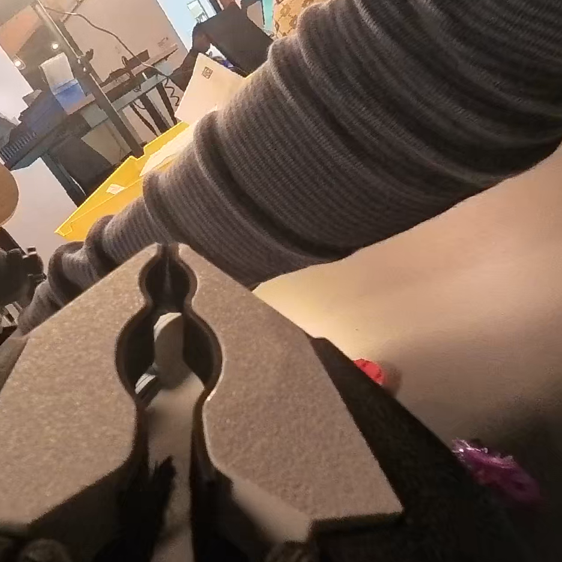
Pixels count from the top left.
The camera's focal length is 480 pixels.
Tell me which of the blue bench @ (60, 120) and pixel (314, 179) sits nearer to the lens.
Pixel (314, 179)
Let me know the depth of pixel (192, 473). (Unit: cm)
22.5 centimetres
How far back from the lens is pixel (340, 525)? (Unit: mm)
66 millimetres
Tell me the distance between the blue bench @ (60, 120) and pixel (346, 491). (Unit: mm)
2510 millimetres
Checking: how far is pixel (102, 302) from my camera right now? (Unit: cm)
10.0 centimetres
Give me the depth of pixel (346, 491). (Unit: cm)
7.0 centimetres
